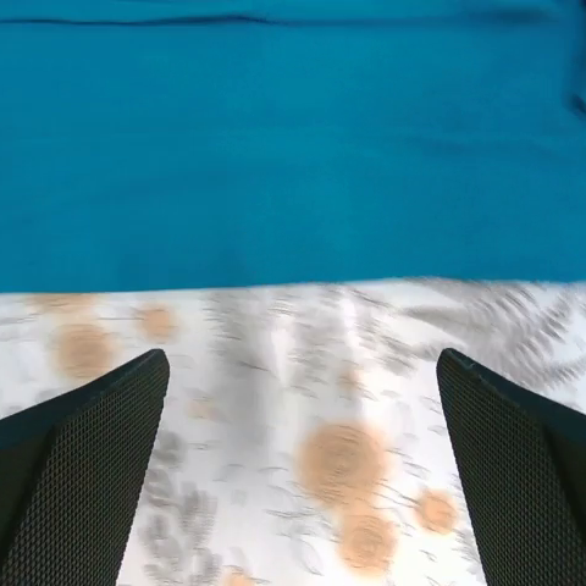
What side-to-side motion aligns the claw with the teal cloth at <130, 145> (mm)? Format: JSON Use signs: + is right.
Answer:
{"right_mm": -89}
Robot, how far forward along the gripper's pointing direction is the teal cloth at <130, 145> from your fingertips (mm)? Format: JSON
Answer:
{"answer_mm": 135}
